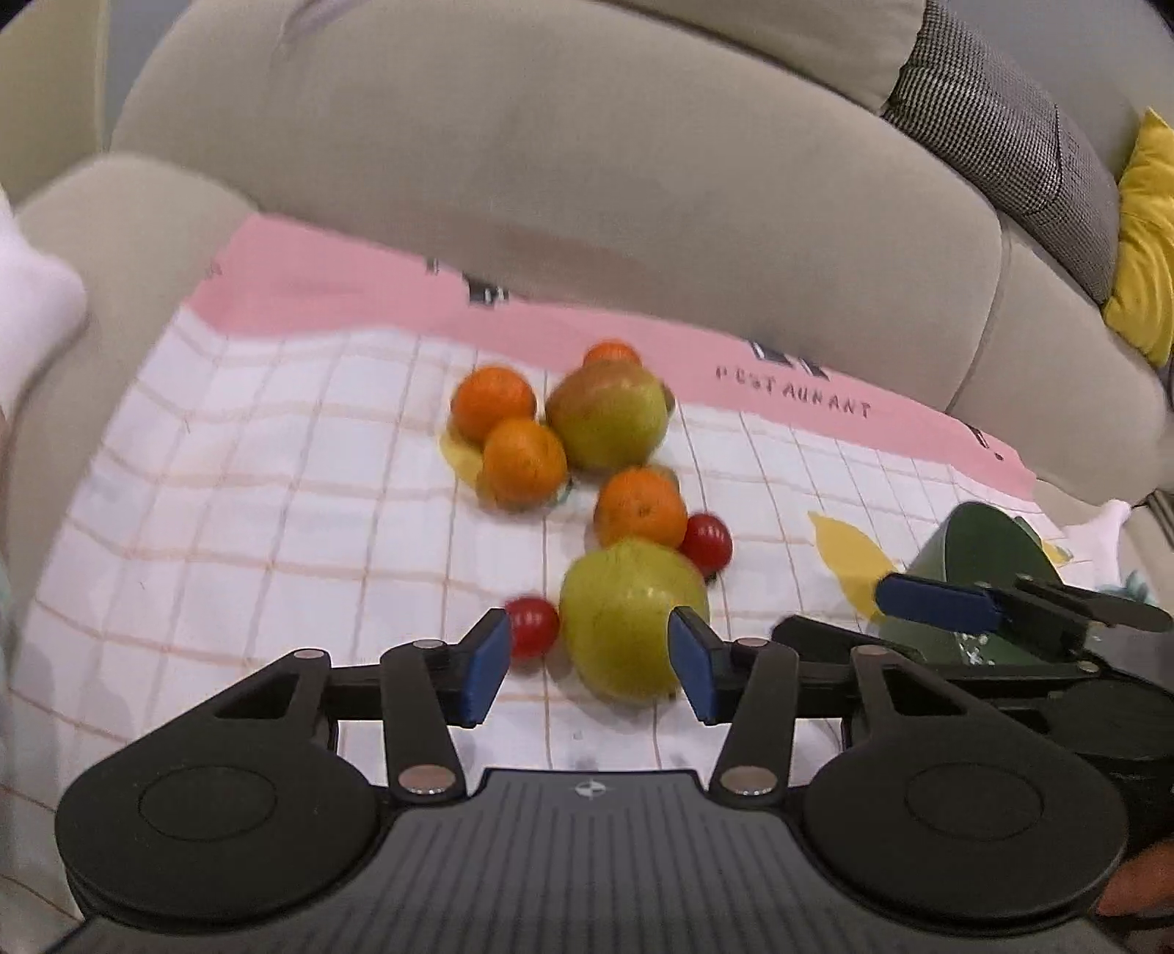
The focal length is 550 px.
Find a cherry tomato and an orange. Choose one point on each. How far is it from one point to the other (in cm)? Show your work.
Cherry tomato: at (532, 617), depth ≈ 22.6 cm
Orange: at (637, 501), depth ≈ 26.4 cm
Gap across the image ≈ 6.8 cm
Depth gap = 26.4 − 22.6 = 3.8 cm
Straight-line distance = √(gap across the image² + depth gap²) = √(6.8² + 3.8²) = 7.8 cm
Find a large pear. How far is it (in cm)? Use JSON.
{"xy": [609, 409], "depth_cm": 28.6}
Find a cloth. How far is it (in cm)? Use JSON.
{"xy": [271, 498], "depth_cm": 24.8}
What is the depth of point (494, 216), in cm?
41.0
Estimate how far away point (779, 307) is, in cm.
47.7
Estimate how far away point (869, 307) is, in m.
0.485
